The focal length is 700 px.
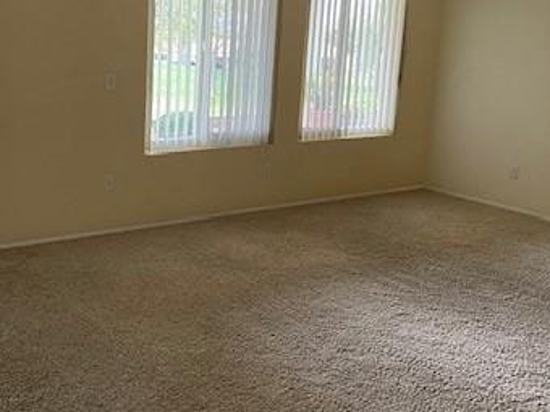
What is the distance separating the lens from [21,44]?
149 inches

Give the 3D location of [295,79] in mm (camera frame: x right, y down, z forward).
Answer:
(146, -936, 5139)

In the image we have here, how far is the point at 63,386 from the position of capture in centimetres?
263

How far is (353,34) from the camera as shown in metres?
5.44

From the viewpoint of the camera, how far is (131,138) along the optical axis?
14.4 feet

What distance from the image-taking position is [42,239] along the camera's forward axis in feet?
13.7

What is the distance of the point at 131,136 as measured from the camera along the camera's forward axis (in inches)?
173

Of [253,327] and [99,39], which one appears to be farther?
[99,39]

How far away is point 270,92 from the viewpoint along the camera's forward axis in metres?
5.04

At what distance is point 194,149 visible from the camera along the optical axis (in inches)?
188

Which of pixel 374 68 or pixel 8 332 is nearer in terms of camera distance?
pixel 8 332

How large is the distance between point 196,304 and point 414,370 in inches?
42.7

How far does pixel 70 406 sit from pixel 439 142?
14.6ft

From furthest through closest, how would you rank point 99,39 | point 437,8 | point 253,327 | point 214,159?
point 437,8 → point 214,159 → point 99,39 → point 253,327

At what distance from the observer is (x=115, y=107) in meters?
4.27

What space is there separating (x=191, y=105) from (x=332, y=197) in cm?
159

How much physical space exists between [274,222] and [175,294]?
1.53m

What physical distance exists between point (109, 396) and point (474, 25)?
4466mm

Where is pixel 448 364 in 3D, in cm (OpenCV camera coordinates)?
(72, 66, 308)

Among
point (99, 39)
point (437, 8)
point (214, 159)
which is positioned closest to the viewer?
point (99, 39)

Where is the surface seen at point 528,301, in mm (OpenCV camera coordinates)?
(1319, 493, 3858)

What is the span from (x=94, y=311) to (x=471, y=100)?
3844 millimetres
